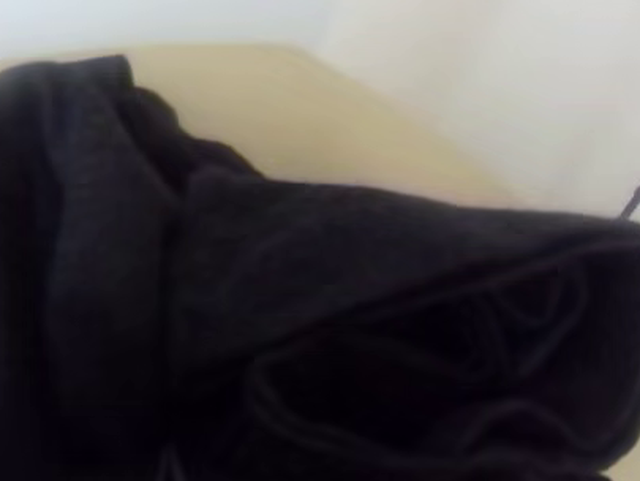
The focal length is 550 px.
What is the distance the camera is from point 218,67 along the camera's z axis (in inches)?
13.83

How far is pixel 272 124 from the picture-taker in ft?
1.001

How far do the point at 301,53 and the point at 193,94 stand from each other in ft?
0.654

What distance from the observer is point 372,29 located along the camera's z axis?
0.856 meters

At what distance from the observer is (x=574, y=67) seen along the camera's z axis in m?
1.387

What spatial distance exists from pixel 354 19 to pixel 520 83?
871mm

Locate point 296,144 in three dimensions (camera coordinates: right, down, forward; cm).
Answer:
(-1.2, -5.2, 29.7)

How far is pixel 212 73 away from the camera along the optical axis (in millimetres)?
335

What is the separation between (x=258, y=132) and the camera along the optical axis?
0.288 metres

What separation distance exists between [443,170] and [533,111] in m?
1.277

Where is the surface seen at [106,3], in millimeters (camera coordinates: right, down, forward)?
(-169, -212, 417)

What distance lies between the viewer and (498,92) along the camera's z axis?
1.509m

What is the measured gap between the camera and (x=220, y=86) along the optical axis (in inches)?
12.74

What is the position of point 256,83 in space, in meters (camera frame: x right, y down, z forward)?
(-0.038, -0.105, 0.353)

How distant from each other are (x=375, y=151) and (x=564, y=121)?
1340 millimetres

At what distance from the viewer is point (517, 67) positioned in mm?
1461
